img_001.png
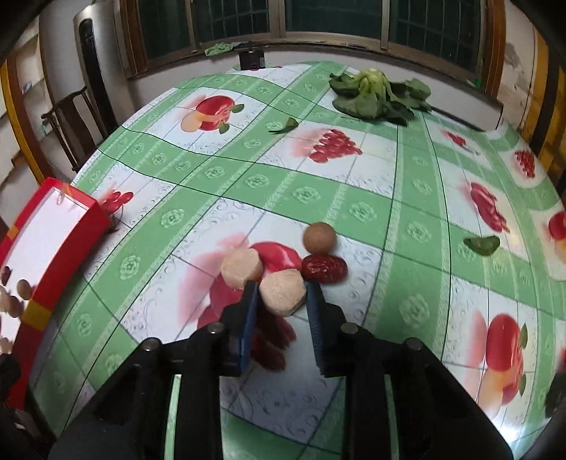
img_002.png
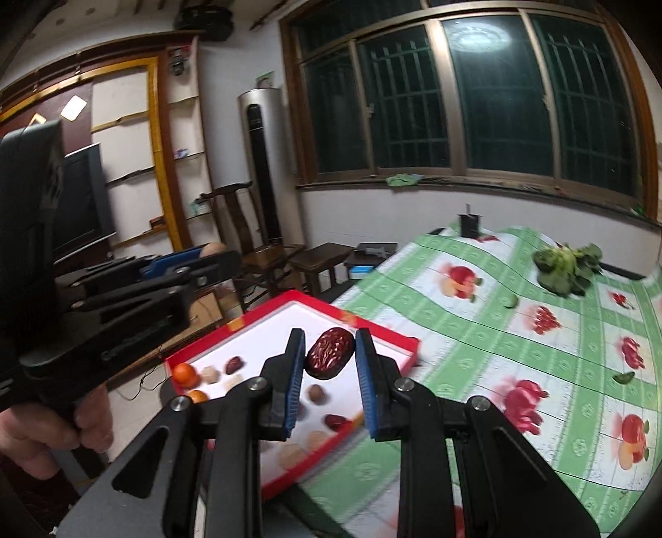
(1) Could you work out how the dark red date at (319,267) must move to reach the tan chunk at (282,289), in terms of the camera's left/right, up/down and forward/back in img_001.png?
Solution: Left: 0.022 m, down: 0.010 m and back: 0.012 m.
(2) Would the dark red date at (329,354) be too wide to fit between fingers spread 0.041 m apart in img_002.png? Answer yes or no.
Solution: No.
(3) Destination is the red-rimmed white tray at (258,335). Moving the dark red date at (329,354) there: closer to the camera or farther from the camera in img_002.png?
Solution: Farther.
